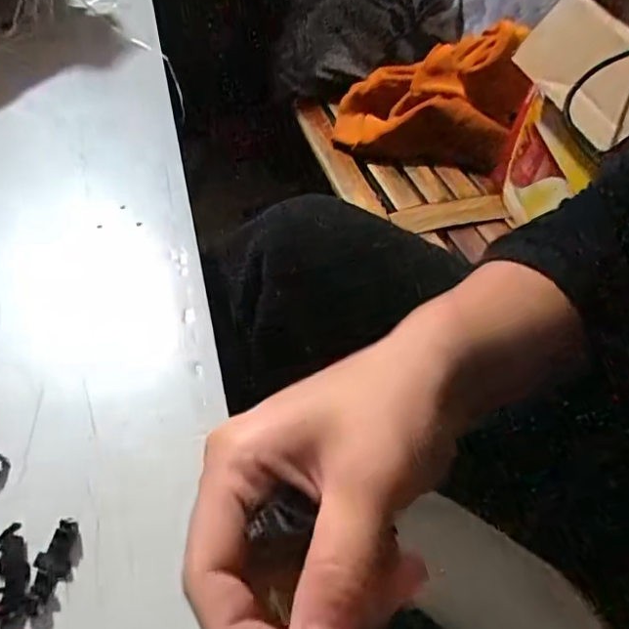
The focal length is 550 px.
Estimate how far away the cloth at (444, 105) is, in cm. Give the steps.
Edges: (343, 96), (526, 96)
Actual span ≈ 27.7 cm
Span in pixels = 526 - 343 = 183 px
Distance = focal length × actual span / span in pixels = 550 × 27.7 / 183 = 83.3 cm
